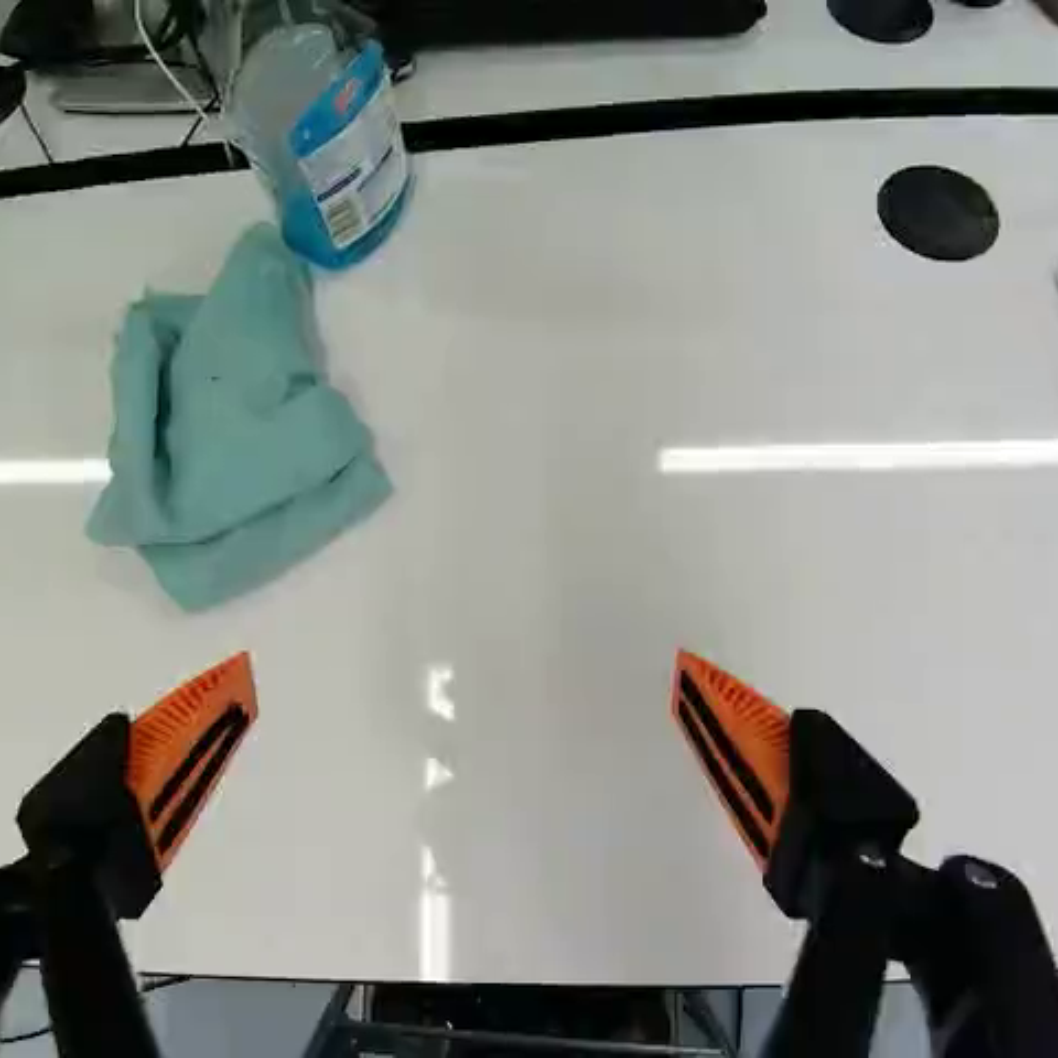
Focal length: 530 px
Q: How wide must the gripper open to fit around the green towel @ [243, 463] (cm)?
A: Roughly 17.9 centimetres.
